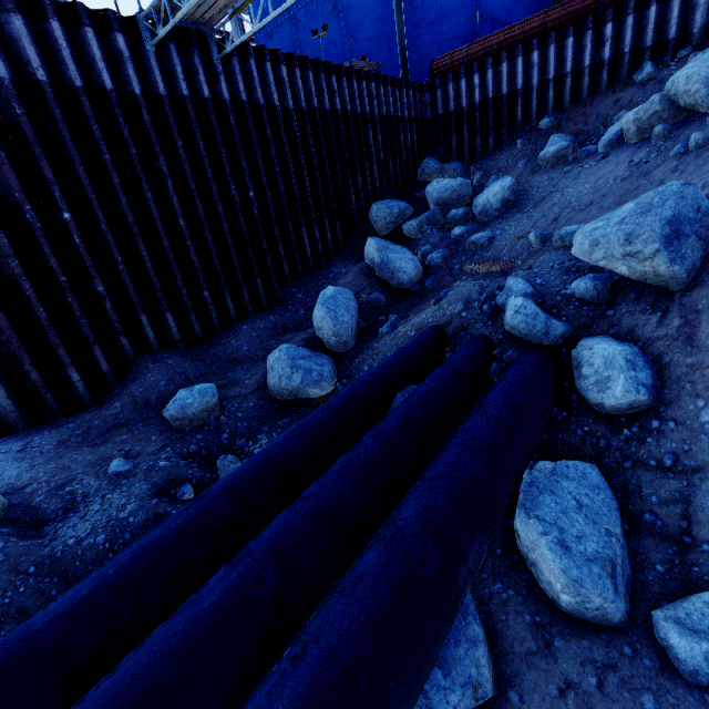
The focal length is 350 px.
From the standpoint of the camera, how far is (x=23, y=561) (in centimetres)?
394

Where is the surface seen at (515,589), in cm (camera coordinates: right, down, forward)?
(137, 200, 301)

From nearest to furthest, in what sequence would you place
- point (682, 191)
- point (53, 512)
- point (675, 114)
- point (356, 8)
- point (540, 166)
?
point (682, 191), point (53, 512), point (675, 114), point (540, 166), point (356, 8)

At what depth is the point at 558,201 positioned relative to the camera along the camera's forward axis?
324 inches

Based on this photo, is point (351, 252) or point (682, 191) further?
point (351, 252)

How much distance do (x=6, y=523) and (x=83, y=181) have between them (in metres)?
5.61

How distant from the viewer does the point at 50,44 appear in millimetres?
5910

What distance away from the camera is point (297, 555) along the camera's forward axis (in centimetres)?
245

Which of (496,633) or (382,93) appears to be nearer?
(496,633)

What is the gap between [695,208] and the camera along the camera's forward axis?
4.05 metres

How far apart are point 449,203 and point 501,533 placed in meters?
11.0

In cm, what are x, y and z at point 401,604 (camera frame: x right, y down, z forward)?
(27, 142, 202)

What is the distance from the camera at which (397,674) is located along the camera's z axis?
1811 millimetres

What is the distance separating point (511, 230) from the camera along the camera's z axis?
28.7 feet

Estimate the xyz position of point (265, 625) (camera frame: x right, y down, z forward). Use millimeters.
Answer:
(-543, 1649, 2158)

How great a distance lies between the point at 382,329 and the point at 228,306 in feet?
13.1

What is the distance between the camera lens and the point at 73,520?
445 cm

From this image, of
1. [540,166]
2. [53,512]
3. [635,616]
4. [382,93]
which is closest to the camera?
[635,616]

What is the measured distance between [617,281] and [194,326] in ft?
26.4

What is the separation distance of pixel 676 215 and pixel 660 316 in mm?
1123

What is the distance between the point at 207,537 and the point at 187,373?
17.0 ft

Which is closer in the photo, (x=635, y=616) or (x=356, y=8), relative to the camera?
(x=635, y=616)

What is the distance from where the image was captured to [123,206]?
690 centimetres
